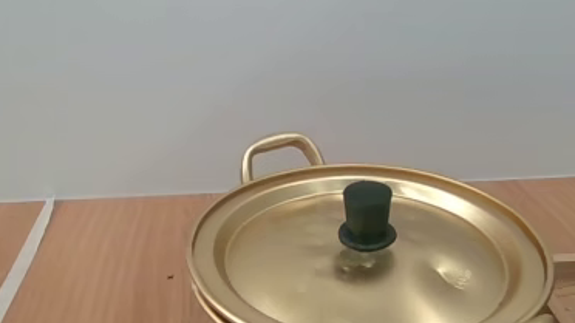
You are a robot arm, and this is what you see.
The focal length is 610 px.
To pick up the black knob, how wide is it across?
Measured across, the black knob comes to 2.0 centimeters.
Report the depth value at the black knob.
The depth at the black knob is 27.5 centimeters.
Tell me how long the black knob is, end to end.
Measured along its longest side, the black knob is about 3.2 centimeters.
